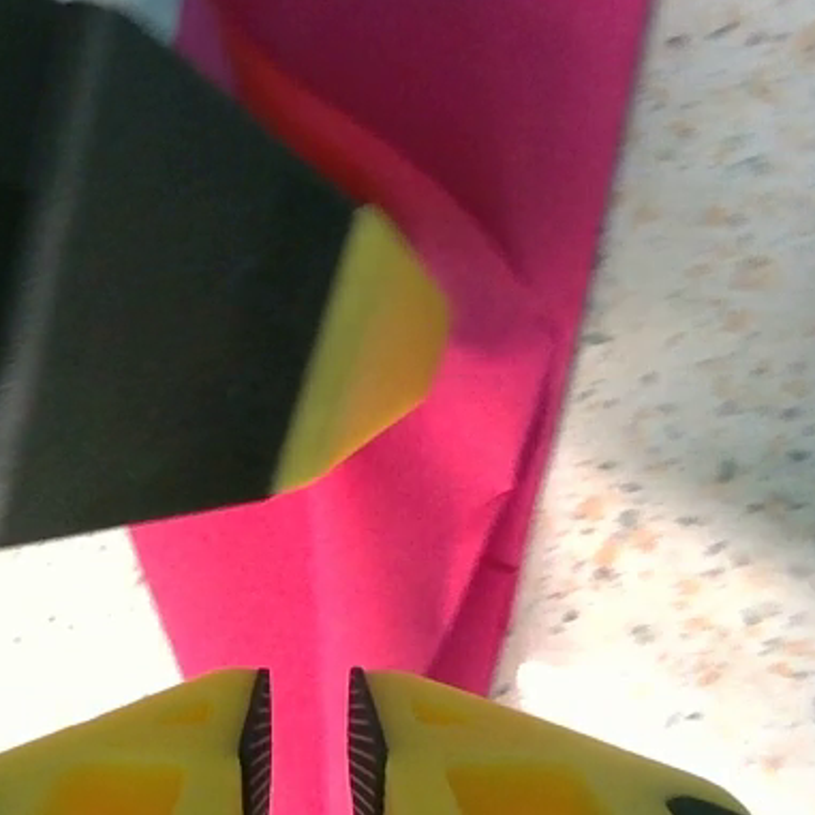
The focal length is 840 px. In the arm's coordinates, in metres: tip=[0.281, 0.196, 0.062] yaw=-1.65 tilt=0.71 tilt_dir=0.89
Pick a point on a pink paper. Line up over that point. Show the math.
Pink paper: at (450, 75)
Where the gripper would land: (504, 585)
Error right in the picture ~ -0.010 m
Error up in the picture ~ 0.083 m
Picture right, in the arm's axes = (cos(yaw), sin(yaw)) = (cos(-1.65), sin(-1.65)) = (-0.079, -0.997)
Picture up, in the arm's axes = (-sin(yaw), cos(yaw)) = (0.997, -0.079)
Move = error right * picture right + error up * picture up = -0.010 * (-0.079, -0.997) + 0.083 * (0.997, -0.079) = (0.084, 0.003) m
Goal = tip + move = (0.281, 0.196) + (0.084, 0.003) = (0.365, 0.199) m
Length of the move = sqrt(0.084**2 + 0.003**2) = 0.084 m
Lined up before moving (within 0.02 m)? 0.084 >= 0.02, so no
